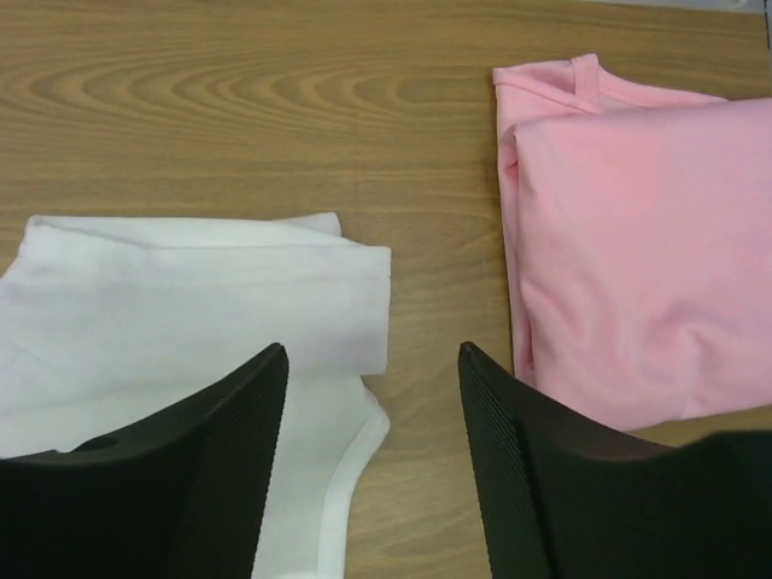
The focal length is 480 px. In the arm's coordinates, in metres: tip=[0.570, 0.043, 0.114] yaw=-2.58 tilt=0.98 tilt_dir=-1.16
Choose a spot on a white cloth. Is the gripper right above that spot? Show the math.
White cloth: pixel (127, 314)
Where the gripper would land: (337, 348)
Gap right in the image: about -0.098 m
Gap up in the image: about 0.018 m
Image right, in the arm's axes = (cos(yaw), sin(yaw)) = (cos(-2.58), sin(-2.58)) = (-0.846, -0.533)
Image up, in the arm's axes = (-sin(yaw), cos(yaw)) = (0.533, -0.846)
Move = gap right * image right + gap up * image up = -0.098 * (-0.846, -0.533) + 0.018 * (0.533, -0.846) = (0.093, 0.037) m
New position = tip + move = (0.570, 0.043) + (0.093, 0.037) = (0.663, 0.080) m
Length of the move = sqrt(0.093^2 + 0.037^2) = 0.100 m
Lined up (within 0.02 m)? 0.100 >= 0.02, so no
